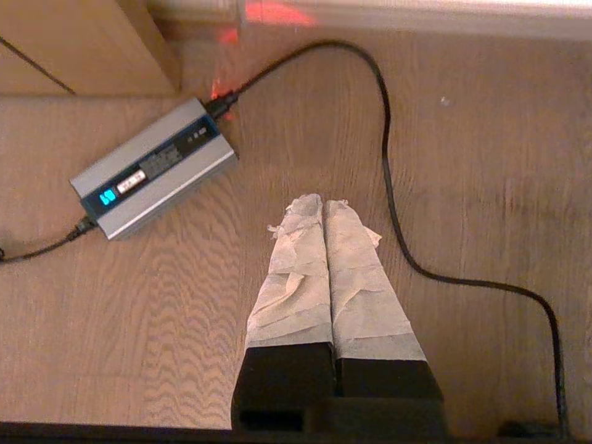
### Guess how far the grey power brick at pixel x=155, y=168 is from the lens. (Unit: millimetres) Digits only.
563

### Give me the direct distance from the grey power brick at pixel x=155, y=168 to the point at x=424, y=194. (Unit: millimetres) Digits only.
405

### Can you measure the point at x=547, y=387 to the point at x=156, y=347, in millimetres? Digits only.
594

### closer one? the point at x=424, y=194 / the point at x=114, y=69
point at x=114, y=69

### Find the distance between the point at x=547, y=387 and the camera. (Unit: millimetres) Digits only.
616

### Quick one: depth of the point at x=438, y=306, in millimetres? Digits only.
619

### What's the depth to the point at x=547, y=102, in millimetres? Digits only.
648

